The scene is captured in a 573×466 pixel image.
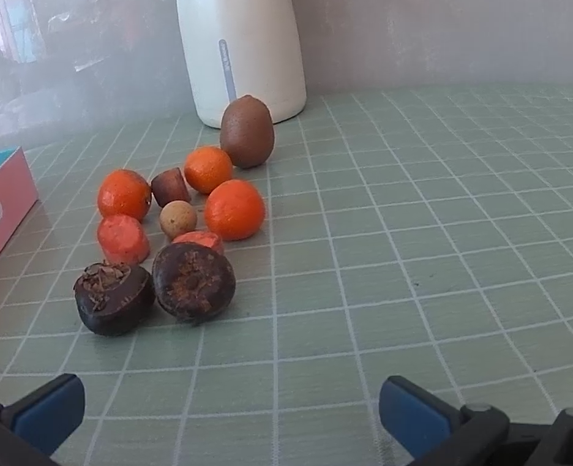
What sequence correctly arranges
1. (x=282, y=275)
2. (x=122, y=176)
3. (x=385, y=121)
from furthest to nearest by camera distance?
(x=385, y=121) > (x=122, y=176) > (x=282, y=275)

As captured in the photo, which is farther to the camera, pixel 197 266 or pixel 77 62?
pixel 77 62

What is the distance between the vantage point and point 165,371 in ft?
0.653

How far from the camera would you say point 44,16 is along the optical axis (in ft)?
1.679

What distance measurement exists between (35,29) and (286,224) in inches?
19.33

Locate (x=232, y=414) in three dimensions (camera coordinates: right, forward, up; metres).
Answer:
(-0.021, 0.174, -0.073)

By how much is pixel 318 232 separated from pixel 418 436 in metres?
0.198

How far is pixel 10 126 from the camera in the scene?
0.584 meters

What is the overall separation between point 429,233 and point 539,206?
0.312 ft

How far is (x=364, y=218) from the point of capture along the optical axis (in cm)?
30.0

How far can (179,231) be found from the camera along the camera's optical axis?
0.294 meters

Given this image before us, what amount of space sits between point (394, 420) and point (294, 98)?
42.3cm

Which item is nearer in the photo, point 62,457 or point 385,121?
point 62,457

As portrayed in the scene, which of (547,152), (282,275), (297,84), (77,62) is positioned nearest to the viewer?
(282,275)

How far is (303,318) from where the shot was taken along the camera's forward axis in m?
0.224

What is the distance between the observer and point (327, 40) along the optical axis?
0.551 m

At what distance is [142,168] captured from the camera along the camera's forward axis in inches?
17.03

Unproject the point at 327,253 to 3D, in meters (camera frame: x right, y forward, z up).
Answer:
(0.024, 0.271, -0.012)

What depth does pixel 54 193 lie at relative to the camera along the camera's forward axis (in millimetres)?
413

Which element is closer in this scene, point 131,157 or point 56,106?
point 131,157

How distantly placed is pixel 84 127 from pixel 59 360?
475 millimetres

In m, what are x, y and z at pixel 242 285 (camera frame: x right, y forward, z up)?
(-0.024, 0.253, -0.029)

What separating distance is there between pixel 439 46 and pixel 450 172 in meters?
0.301
